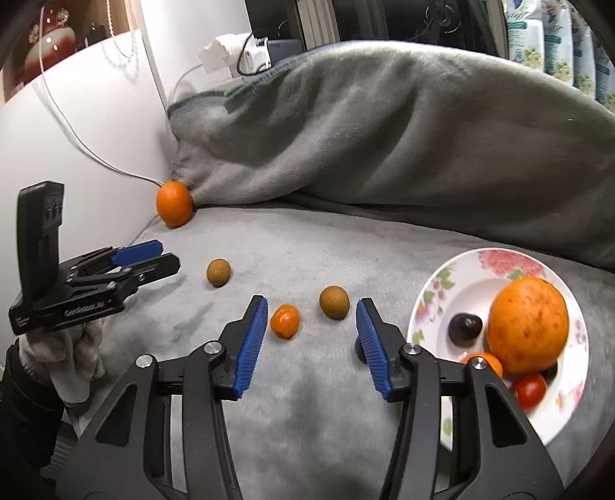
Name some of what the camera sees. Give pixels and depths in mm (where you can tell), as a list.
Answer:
- dark fruit (465, 328): 135 mm
- small orange fruit (285, 320): 180 mm
- flowered plate (496, 265): 163 mm
- red tomato (531, 390)
- brown fruit (334, 302): 183 mm

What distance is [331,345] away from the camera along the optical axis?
17.4 centimetres

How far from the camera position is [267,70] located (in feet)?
0.697

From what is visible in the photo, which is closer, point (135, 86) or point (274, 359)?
point (274, 359)

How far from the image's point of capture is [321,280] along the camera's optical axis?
0.223 meters

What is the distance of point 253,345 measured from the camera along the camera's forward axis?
0.290ft

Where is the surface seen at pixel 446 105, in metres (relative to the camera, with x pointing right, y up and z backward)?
(0.116, 0.116, -0.151)

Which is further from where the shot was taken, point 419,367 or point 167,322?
point 167,322

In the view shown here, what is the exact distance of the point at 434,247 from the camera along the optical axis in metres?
0.223

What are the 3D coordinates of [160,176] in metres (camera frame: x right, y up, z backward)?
(-0.296, 0.131, -0.390)

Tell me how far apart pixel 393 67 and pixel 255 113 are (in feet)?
0.532

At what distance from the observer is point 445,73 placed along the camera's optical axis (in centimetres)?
13.5

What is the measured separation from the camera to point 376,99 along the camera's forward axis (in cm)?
18.1

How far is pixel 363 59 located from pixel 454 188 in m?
0.153

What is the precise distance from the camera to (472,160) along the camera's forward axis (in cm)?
17.2

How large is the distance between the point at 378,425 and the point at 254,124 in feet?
1.051

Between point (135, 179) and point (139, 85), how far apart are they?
18.6cm

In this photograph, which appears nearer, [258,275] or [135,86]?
[258,275]
